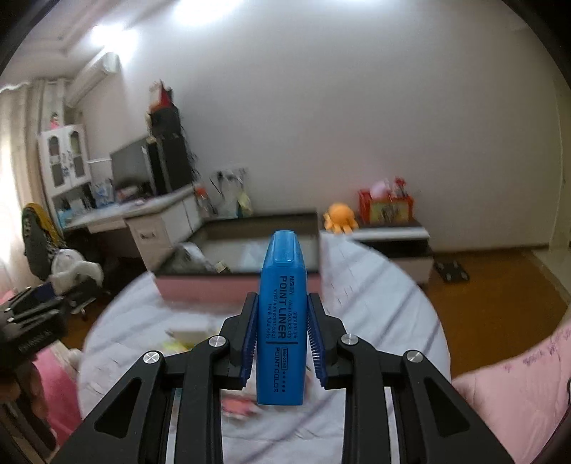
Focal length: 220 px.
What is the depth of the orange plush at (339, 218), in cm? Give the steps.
True size ≈ 17.0 cm
Opposite edges: (324, 218), (354, 218)
Size in the image = 354 - 324 = 30 px
Distance from the camera = focal length * true size / size in the image = 220 * 17.0 / 30 = 124.7 cm
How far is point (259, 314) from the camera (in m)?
0.101
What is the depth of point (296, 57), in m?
1.012
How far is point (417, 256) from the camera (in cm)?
106.7
